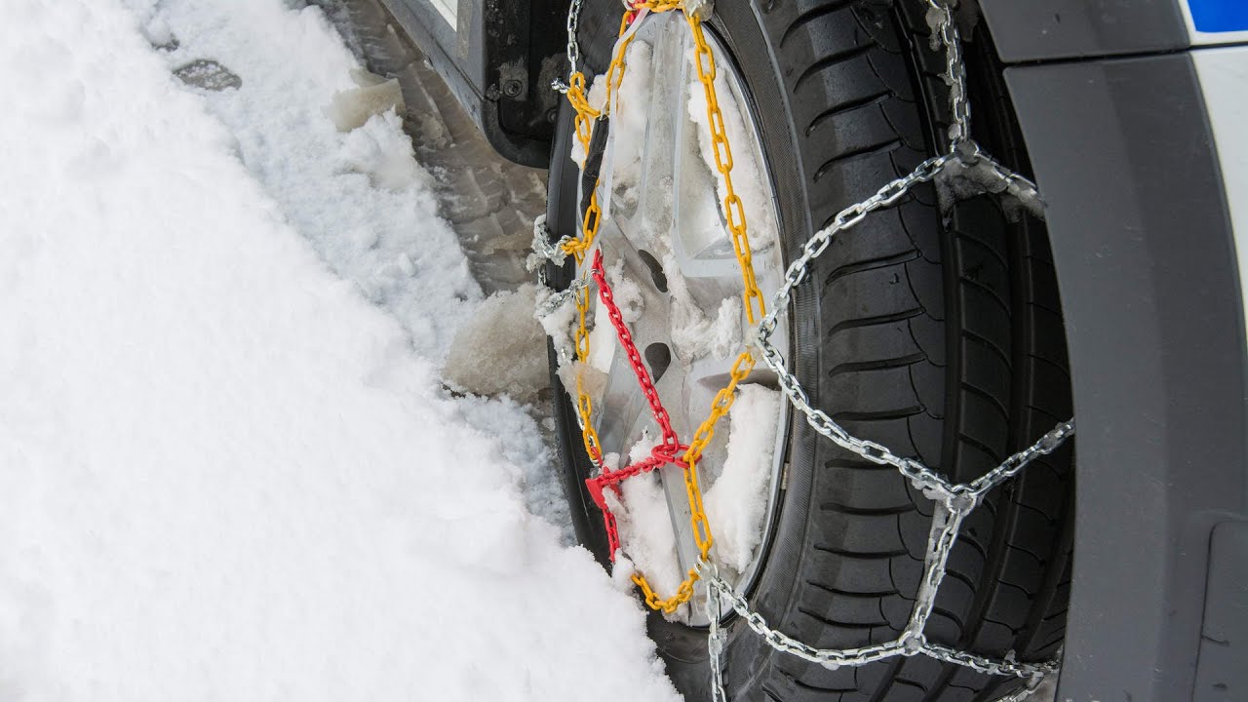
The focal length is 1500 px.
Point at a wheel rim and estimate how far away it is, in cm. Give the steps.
Pixel: (682, 267)
Edge pixels: (673, 13), (698, 622)
Size in pixels = sqrt((698 - 673)**2 + (622 - 13)**2) = 610 px
True size ~ 41.5 cm
Depth = focal length * true size / size in pixels = 1500 * 41.5 / 610 = 102.0 cm
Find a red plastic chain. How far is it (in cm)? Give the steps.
Pixel: (658, 409)
Edge pixels: (601, 250), (613, 560)
Size in pixels = sqrt((613 - 601)**2 + (560 - 250)**2) = 310 px
True size ~ 22.0 cm
Depth = focal length * true size / size in pixels = 1500 * 22.0 / 310 = 106.5 cm
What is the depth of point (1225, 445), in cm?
69.3
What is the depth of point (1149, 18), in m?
0.677
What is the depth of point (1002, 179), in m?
0.807
